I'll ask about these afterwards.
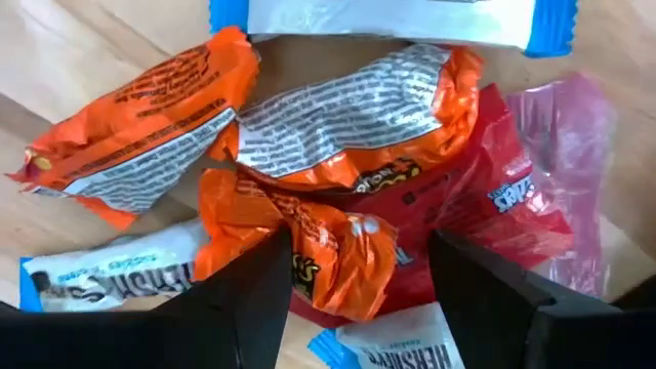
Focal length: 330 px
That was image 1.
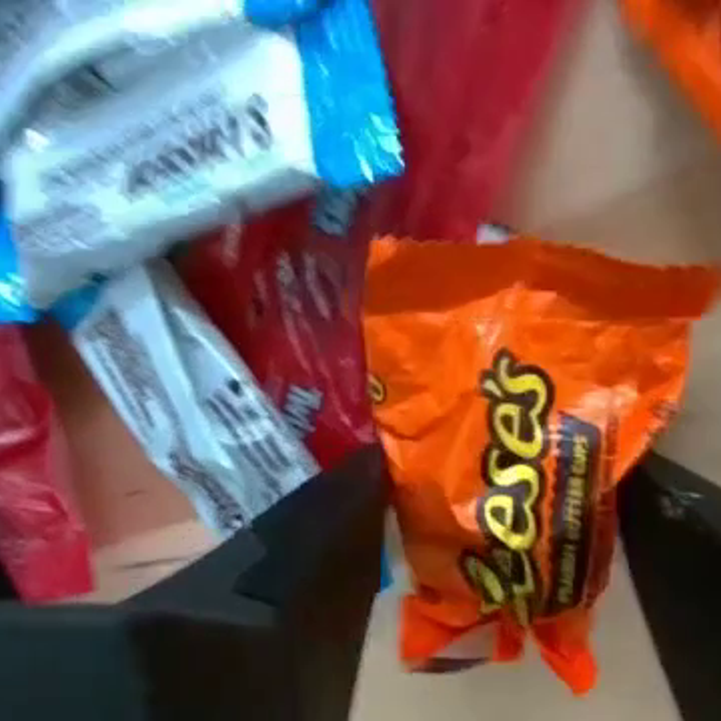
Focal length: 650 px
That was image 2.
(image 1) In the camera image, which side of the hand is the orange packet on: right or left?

Left.

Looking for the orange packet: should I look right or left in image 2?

Right.

